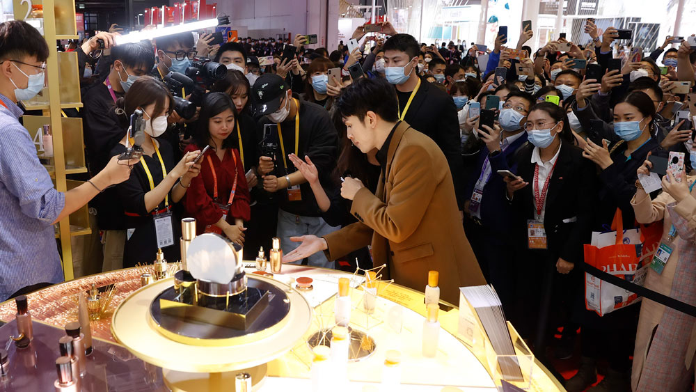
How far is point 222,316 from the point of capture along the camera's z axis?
1.02m

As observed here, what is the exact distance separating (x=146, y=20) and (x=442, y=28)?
10.9 metres

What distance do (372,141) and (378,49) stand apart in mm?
4779

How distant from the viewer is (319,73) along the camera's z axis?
4.90m

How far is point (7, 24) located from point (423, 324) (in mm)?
1927

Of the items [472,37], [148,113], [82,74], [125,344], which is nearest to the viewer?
[125,344]

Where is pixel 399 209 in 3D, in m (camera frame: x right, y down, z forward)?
(0.20, 0.05, 2.05)

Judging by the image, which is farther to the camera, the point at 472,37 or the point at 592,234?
the point at 472,37

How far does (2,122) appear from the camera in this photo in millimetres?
1937

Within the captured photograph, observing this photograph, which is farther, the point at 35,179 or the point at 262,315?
the point at 35,179

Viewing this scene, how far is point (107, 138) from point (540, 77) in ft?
18.5

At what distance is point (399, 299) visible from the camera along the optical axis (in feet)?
6.08

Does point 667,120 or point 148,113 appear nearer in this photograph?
point 148,113

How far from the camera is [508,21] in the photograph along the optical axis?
15.6m

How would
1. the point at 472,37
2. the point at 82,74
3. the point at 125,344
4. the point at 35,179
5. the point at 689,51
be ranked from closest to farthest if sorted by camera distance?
the point at 125,344 < the point at 35,179 < the point at 82,74 < the point at 689,51 < the point at 472,37

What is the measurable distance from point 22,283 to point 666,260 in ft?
9.27

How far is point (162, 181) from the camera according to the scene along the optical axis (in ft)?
9.20

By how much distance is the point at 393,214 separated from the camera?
6.74 feet

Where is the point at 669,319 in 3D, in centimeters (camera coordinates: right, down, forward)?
(149, 58, 247)

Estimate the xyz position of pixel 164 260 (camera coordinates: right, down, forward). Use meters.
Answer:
(-0.68, 0.24, 1.96)

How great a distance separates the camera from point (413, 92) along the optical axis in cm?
372

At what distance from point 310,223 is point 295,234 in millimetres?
123

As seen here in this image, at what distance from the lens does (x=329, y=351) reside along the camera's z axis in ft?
3.88
